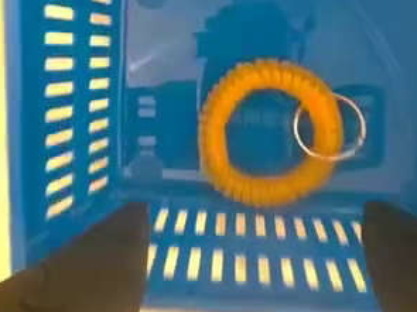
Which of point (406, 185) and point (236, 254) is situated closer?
point (236, 254)

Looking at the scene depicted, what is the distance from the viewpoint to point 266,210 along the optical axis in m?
0.169

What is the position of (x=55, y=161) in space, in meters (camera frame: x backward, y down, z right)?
(-0.133, 0.002, -0.044)

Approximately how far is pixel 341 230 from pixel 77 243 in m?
0.107

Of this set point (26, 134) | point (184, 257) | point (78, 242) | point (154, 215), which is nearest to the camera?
point (78, 242)

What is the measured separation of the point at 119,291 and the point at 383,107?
0.118 m

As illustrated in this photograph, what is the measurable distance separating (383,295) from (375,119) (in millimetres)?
82

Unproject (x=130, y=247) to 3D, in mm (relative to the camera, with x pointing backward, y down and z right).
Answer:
(-87, 17, -15)

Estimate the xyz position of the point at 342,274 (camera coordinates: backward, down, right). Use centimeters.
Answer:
(-13.8, 3.6, 4.0)

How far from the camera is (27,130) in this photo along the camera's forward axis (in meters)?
0.117

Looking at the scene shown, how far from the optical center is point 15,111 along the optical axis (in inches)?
4.49

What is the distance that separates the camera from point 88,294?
0.068 meters

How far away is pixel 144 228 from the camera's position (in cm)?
9.7

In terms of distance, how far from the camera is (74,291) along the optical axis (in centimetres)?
6.4

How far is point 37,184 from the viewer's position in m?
0.125

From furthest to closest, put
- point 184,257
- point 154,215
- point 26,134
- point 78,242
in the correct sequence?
point 154,215 → point 184,257 → point 26,134 → point 78,242

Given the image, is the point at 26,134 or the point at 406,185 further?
the point at 406,185

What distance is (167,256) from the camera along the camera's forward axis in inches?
5.68

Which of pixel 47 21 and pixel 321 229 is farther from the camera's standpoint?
pixel 321 229

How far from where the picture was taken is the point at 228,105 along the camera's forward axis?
0.160 metres

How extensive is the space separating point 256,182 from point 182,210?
1.12 inches

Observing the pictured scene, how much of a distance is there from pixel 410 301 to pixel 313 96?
0.278ft

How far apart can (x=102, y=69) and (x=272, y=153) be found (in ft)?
0.218
